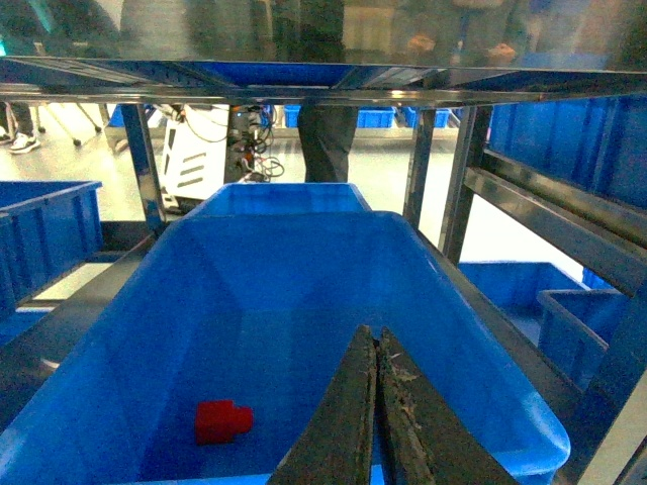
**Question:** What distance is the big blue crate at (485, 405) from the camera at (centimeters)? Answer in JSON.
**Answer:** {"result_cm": 30.2}

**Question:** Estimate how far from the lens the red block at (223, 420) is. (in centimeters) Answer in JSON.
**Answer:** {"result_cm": 40.9}

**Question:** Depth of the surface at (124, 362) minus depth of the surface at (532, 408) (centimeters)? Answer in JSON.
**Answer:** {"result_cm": 11.0}

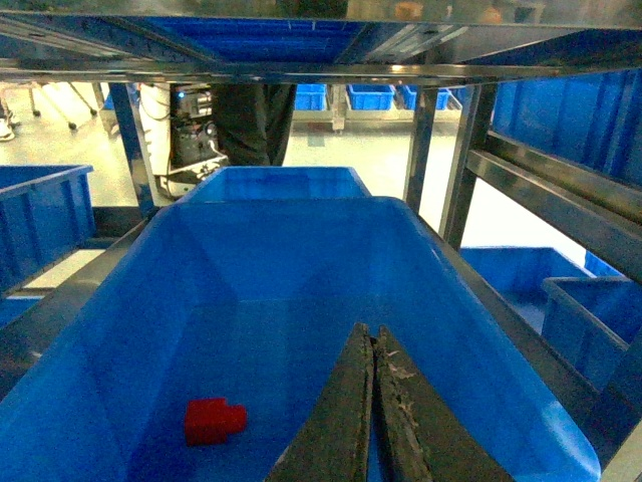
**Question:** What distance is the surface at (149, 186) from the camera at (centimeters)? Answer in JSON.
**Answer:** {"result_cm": 95.8}

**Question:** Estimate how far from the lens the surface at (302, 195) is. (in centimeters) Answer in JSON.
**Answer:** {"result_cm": 103.0}

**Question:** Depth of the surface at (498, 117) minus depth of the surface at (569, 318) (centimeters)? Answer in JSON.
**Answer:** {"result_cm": 21.9}

